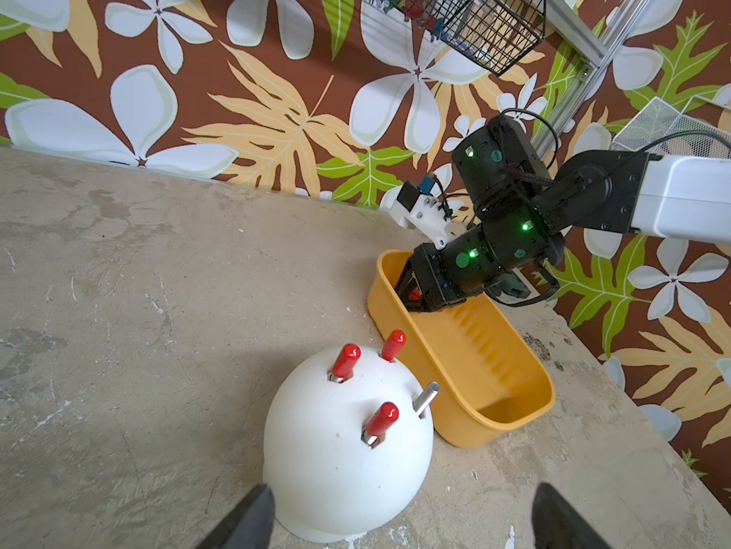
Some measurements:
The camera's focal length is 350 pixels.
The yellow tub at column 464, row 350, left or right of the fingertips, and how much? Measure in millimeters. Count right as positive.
80
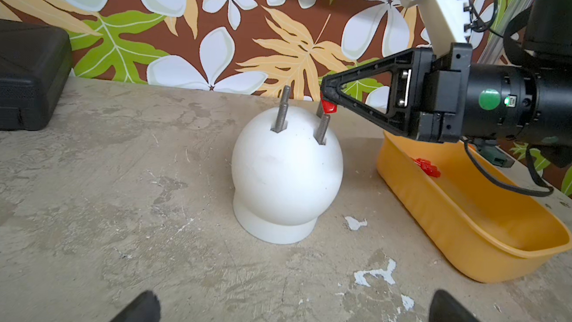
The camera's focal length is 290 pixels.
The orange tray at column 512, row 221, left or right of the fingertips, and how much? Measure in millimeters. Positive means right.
305
